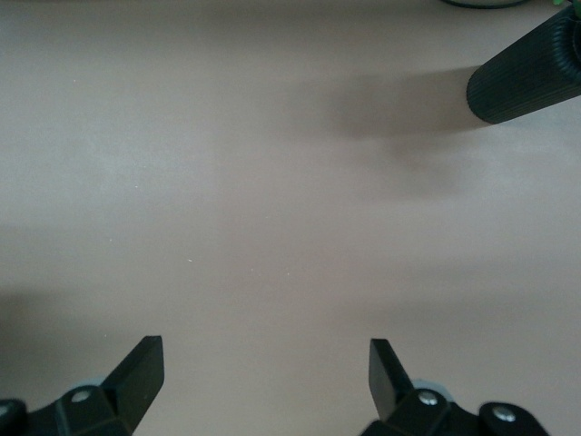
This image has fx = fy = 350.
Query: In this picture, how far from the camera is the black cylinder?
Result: 41.8 cm
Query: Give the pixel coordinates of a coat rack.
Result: Not in view
